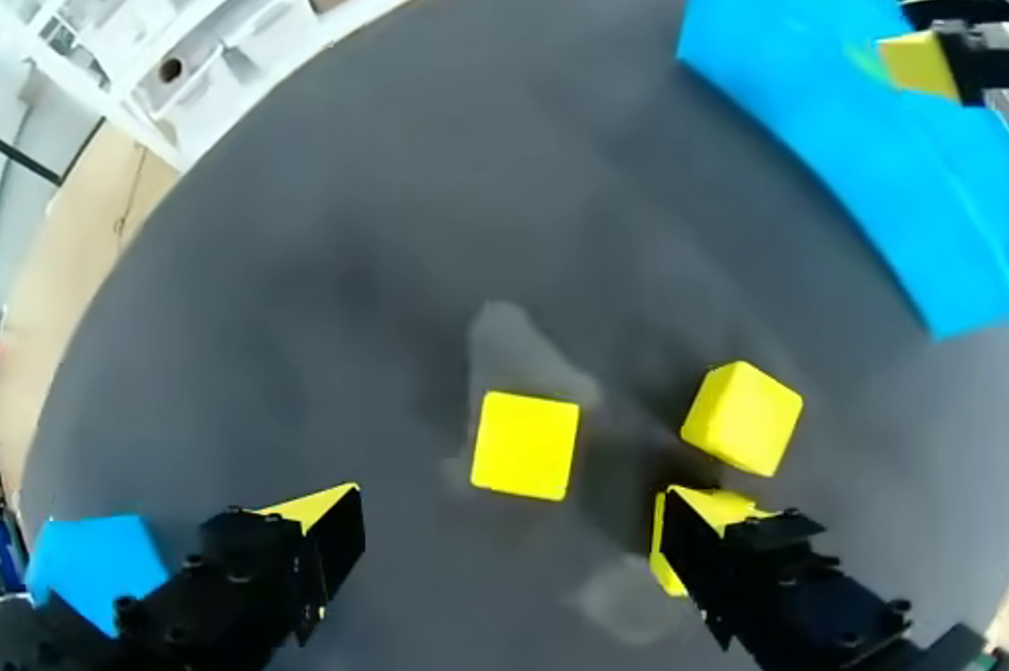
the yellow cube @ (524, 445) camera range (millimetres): 127
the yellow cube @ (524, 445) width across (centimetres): 3.1
